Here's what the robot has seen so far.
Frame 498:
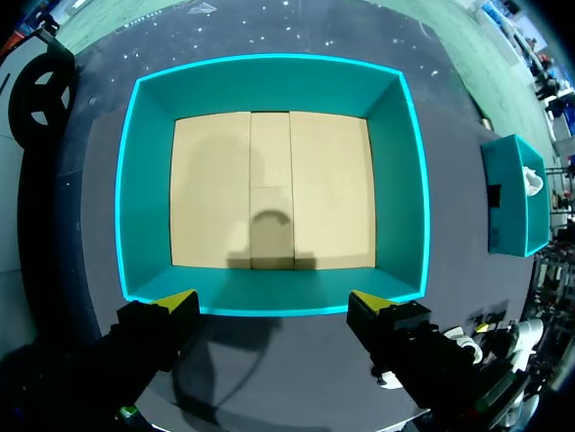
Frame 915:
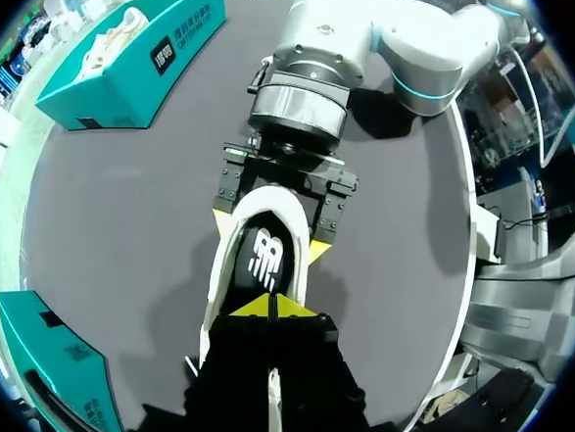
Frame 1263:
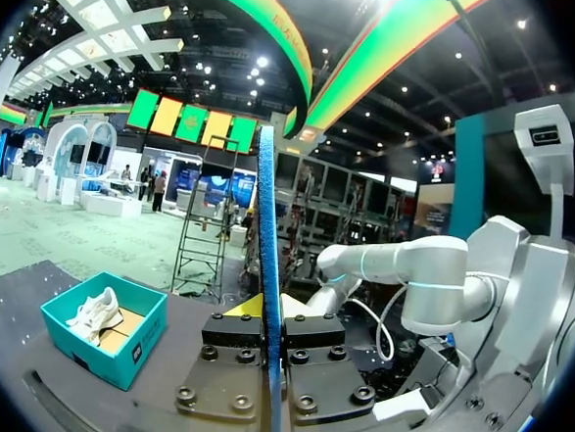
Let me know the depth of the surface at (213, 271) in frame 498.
The depth is 301 millimeters.
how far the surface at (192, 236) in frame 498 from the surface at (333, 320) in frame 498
Just about 287 millimeters.
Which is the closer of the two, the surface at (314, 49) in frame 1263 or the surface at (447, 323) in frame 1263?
The closer one is the surface at (447, 323) in frame 1263.
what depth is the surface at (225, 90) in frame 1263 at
5734 millimeters.
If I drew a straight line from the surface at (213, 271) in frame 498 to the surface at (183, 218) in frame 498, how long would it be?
Close to 104 millimeters.
